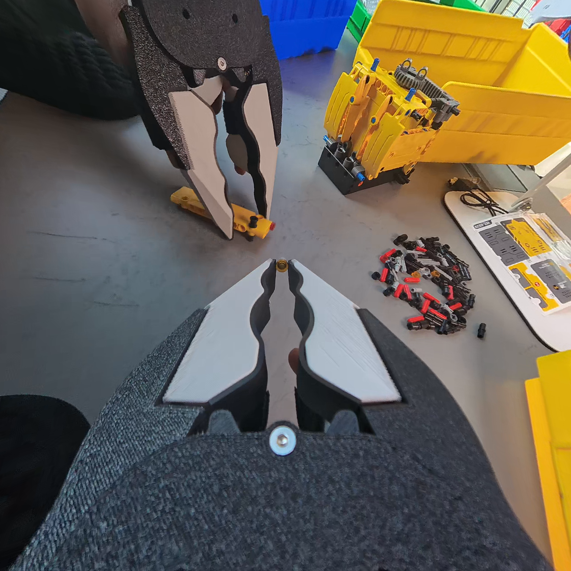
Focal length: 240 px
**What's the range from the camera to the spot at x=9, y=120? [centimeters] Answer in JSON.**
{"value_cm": 21.8}

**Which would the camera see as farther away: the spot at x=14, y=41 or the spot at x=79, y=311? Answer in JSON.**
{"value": "spot at x=14, y=41"}

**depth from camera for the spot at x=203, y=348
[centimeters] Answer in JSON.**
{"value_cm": 7.8}

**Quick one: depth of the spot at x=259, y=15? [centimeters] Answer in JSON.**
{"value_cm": 14.7}

